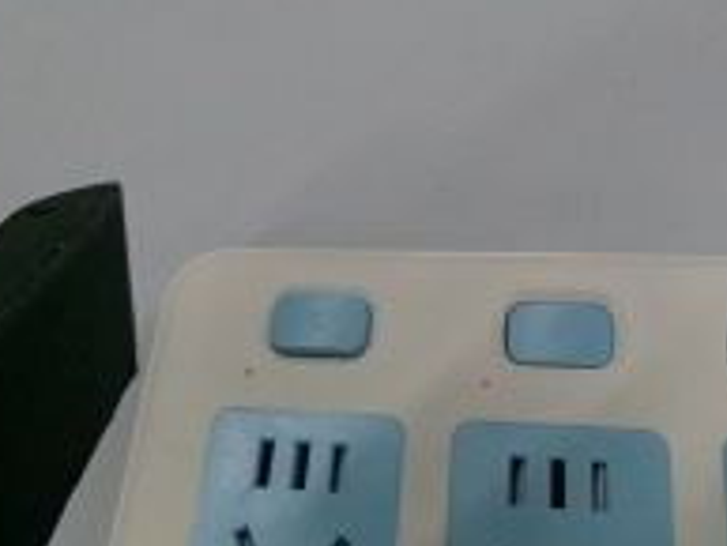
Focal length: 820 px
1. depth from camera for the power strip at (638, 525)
126 millimeters
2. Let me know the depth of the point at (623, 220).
178 millimeters
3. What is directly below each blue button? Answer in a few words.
a blue socket panel
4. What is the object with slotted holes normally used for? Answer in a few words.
powering electrical devices
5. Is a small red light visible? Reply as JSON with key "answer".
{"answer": "yes"}
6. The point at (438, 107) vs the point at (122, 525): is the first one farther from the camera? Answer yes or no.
yes
